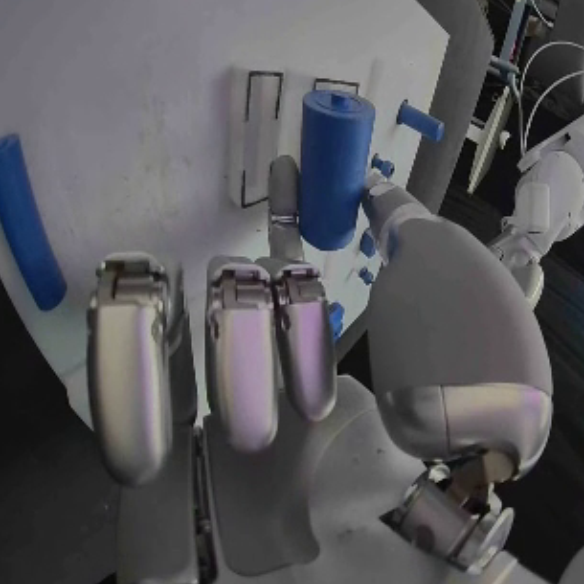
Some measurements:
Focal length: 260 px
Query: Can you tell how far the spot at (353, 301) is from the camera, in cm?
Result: Around 38.3 cm
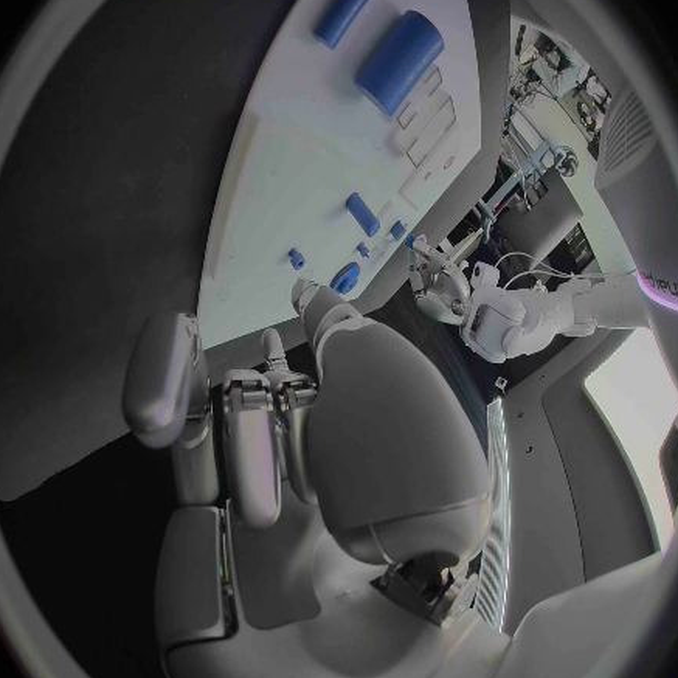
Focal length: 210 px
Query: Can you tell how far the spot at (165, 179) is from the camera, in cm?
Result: Around 8.2 cm
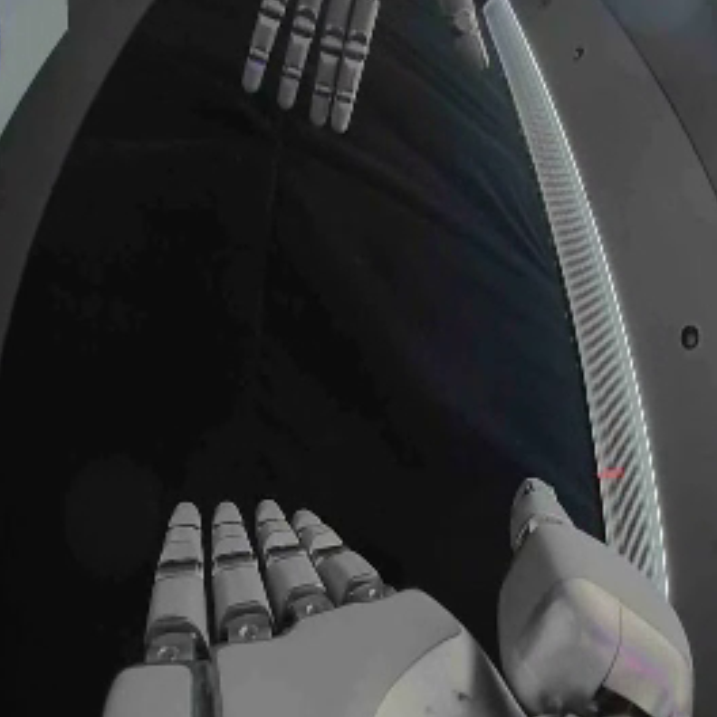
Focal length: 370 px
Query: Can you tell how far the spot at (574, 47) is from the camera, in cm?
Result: Around 164.6 cm
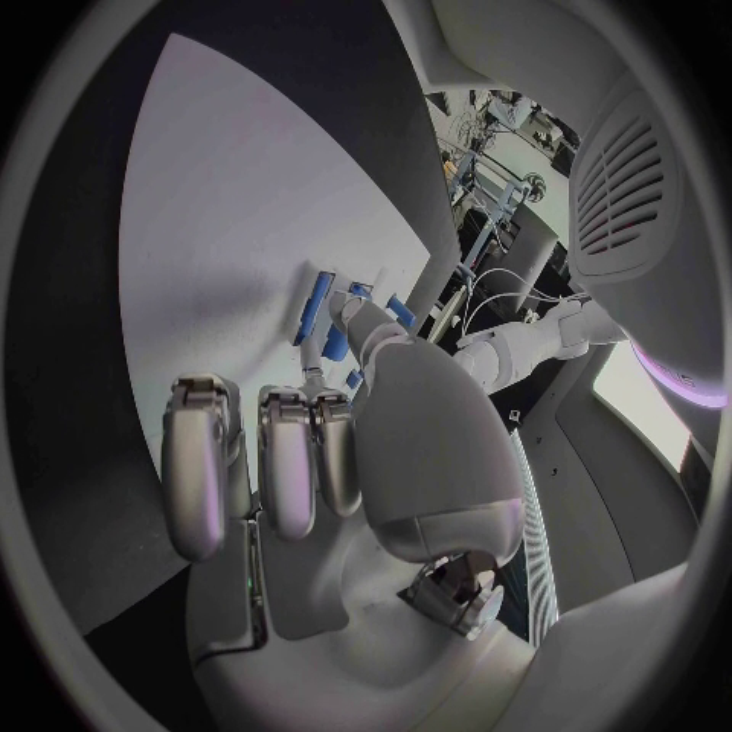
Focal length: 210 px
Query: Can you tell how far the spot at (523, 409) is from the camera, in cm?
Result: Around 235.9 cm
